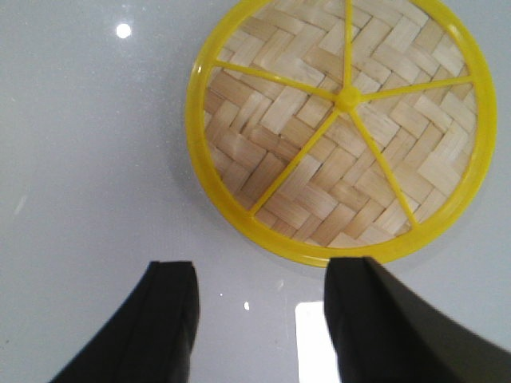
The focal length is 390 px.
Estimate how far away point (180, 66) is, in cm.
30.6
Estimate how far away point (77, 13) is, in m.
0.31
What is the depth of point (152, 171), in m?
0.30
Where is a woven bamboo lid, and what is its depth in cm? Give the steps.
Position in the image: (341, 123)
Opposite edges: (188, 132), (495, 132)
Apparent size = 495 − 188 = 307 px
Actual size ≈ 21.7 cm
Depth = focal length × actual size ÷ apparent size = 390 × 21.7 ÷ 307 = 27.6 cm
